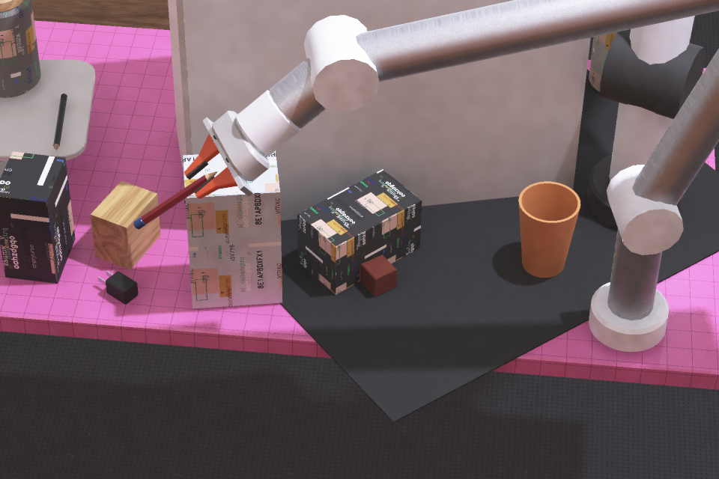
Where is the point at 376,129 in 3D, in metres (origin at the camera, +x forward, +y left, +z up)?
(2.169, -0.019, 0.124)

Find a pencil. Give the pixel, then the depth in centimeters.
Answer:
(171, 201), 189.3 centimeters

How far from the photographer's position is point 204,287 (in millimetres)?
2112

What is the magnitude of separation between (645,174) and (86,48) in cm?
84.3

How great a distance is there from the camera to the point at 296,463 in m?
3.15

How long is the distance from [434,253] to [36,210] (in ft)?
1.49

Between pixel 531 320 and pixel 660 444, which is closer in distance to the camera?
pixel 531 320

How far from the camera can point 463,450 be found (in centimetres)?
317.1

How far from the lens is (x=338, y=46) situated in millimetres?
1827

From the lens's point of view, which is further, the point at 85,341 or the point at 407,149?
the point at 85,341

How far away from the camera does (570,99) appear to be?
2185mm

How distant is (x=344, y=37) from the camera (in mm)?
1837

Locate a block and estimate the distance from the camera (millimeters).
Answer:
[378,275], 2132 millimeters

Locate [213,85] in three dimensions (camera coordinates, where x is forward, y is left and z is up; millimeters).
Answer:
(2089, 158, 167)

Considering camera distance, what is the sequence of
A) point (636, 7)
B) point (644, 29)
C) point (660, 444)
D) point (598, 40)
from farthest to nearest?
point (660, 444), point (598, 40), point (644, 29), point (636, 7)

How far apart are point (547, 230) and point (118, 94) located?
2.012ft

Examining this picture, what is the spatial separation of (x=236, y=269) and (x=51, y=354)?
1.29 metres

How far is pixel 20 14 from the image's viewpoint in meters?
2.22

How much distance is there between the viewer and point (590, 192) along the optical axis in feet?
7.36
